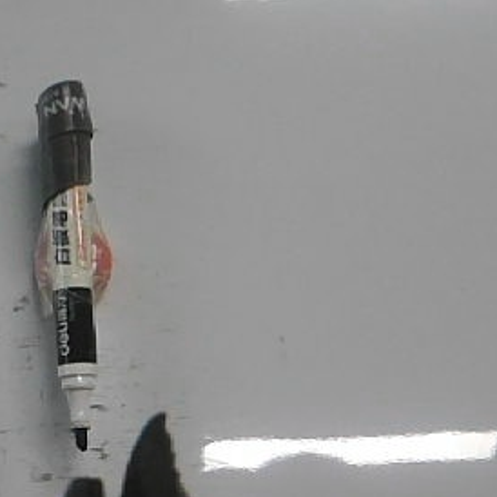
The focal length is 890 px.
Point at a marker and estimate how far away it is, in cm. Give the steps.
Location: (68, 269)
Opposite edges: (72, 80), (72, 436)
Span in the image = 436 - 80 = 356 px
Physical span ≈ 13.3 cm
Depth = focal length * physical span / span in the image = 890 * 13.3 / 356 = 33.2 cm
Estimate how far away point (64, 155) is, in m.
0.332
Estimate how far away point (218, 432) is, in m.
0.337
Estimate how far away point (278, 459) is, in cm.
33.5
